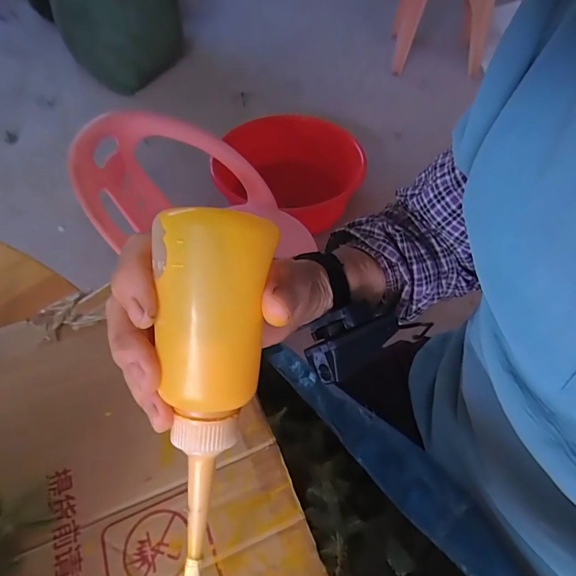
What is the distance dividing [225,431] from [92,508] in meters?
0.117

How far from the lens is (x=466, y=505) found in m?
0.327

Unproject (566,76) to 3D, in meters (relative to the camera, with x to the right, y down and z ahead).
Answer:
(0.155, -0.118, 0.224)

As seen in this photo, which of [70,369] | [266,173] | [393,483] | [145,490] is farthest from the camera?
[266,173]

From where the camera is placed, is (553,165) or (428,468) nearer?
(553,165)

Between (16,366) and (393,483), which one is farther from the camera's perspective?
(393,483)

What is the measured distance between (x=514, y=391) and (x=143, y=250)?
0.245 meters

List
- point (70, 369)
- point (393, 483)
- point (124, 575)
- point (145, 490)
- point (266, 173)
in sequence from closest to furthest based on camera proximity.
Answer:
point (124, 575) < point (145, 490) < point (70, 369) < point (393, 483) < point (266, 173)

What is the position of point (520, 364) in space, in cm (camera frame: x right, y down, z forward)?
(15.6, 5.1, 27.0)

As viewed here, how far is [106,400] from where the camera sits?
0.856 ft

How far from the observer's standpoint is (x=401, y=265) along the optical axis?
0.315 metres

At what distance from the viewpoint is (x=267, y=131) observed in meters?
1.469

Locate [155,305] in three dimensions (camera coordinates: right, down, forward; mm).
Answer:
(-54, 7, 164)

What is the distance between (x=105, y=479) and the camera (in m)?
0.235

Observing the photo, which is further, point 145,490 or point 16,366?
point 16,366

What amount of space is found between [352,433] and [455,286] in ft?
0.535

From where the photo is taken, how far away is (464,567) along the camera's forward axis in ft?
0.931

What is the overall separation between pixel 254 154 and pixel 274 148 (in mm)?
82

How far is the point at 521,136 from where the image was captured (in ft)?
0.794

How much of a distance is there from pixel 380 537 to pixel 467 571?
65 mm

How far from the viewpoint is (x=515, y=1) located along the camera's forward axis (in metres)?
1.723

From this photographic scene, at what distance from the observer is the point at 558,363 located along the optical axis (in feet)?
0.814

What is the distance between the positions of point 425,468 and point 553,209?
241 millimetres
